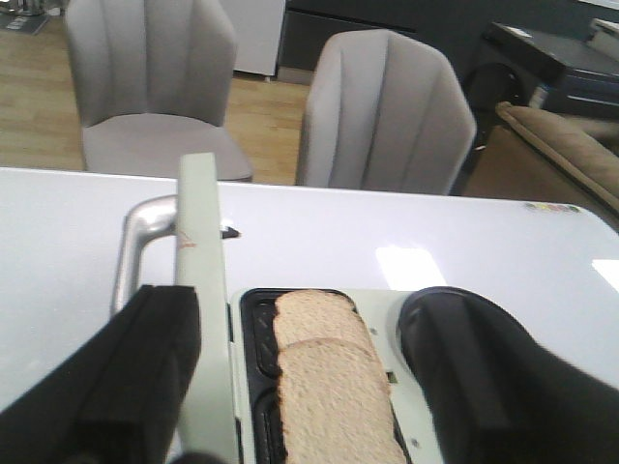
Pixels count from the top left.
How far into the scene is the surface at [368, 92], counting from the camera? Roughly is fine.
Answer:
1.30 meters.
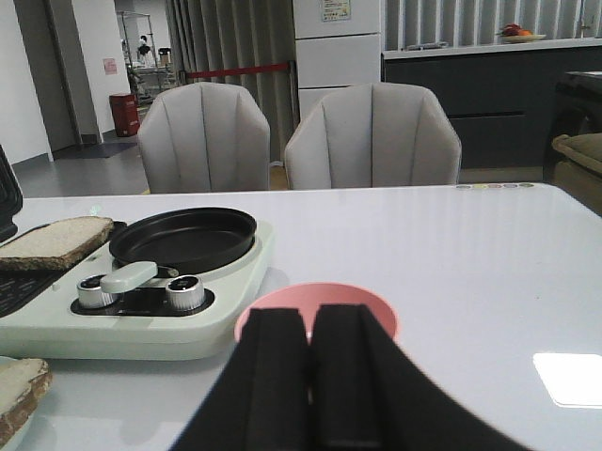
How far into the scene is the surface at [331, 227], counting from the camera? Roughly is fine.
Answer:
0.72 meters.
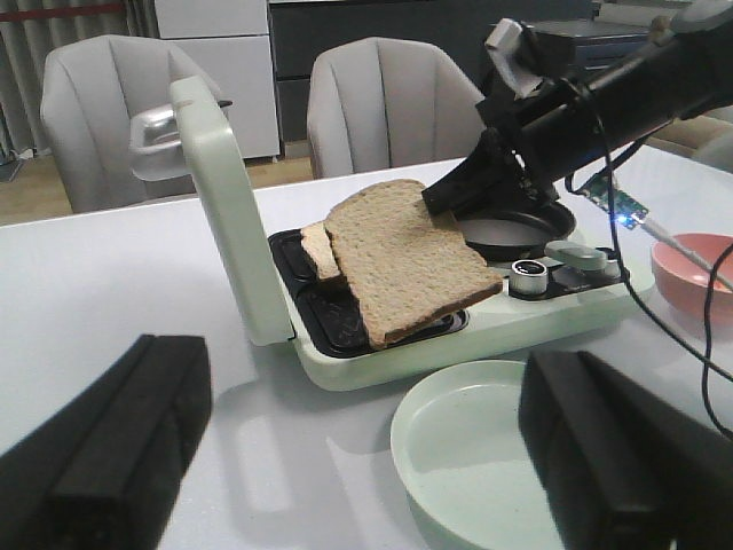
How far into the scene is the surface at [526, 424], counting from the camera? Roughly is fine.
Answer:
0.11 meters.
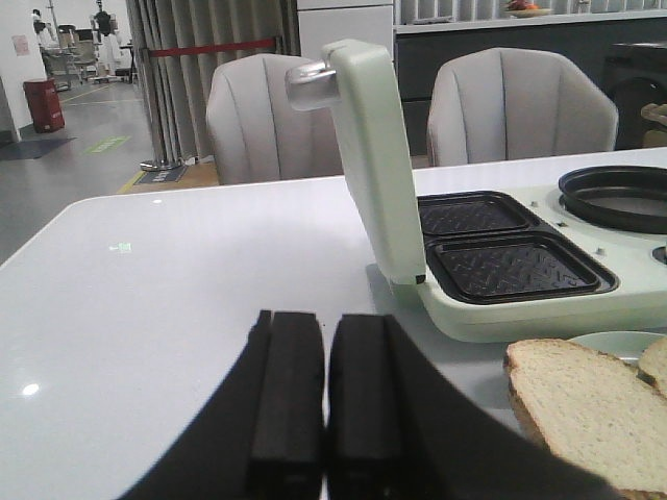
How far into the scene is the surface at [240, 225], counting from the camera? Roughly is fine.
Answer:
0.72 meters.
